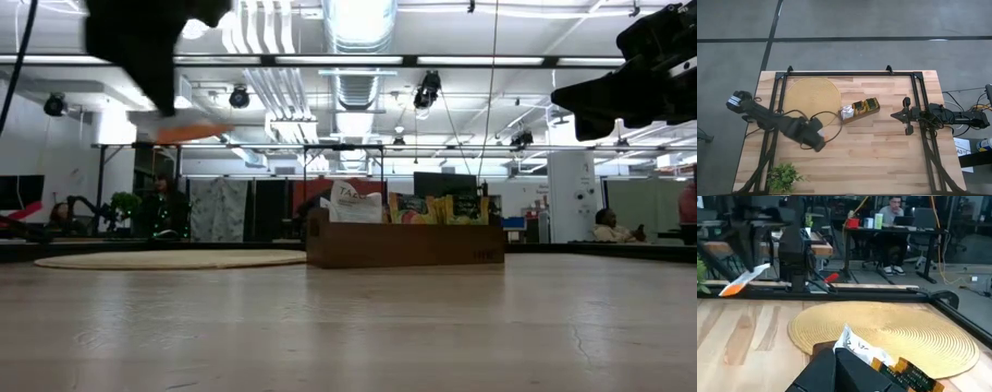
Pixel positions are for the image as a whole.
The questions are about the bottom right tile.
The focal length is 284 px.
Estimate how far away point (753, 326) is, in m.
0.567
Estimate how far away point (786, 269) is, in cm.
73.2
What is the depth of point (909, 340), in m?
0.536
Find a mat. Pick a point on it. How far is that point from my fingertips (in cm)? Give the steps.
Where the fingertips would meet: pixel (840, 364), depth ≈ 10.9 cm
Mat: pixel (901, 334), depth ≈ 56.1 cm
Ahead = object depth − fingertip depth = 56.1 − 10.9 = 45.2 cm
Right of the fingertips ≈ 16.5 cm
Down from the fingertips ≈ 1.6 cm
Straight-line distance = √(ahead² + right² + down²) = √(45.2² + 16.5² + 1.6²) = 48.1 cm
